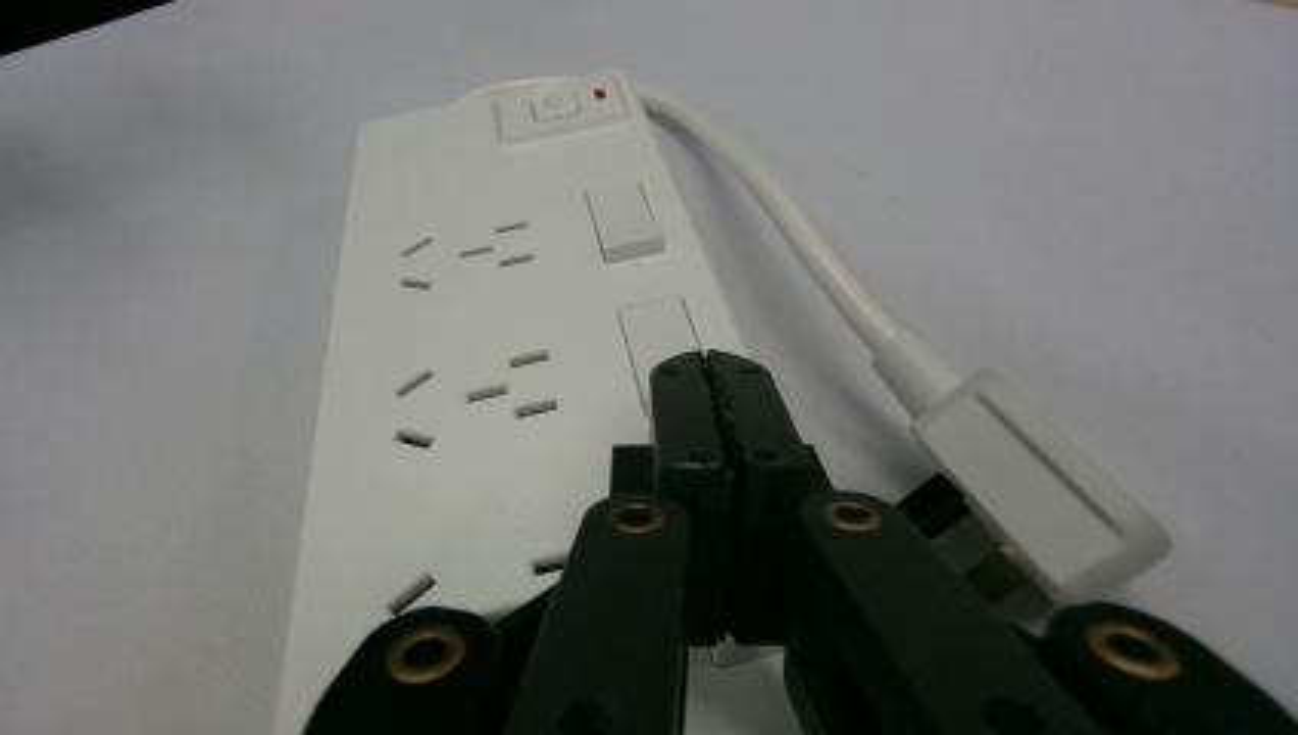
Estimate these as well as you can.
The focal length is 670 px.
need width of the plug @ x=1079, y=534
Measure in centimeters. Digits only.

1.7

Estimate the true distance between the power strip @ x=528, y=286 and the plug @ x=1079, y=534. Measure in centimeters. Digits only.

10.8

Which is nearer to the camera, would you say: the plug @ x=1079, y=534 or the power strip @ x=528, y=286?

plug

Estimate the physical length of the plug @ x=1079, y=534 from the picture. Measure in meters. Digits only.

0.051

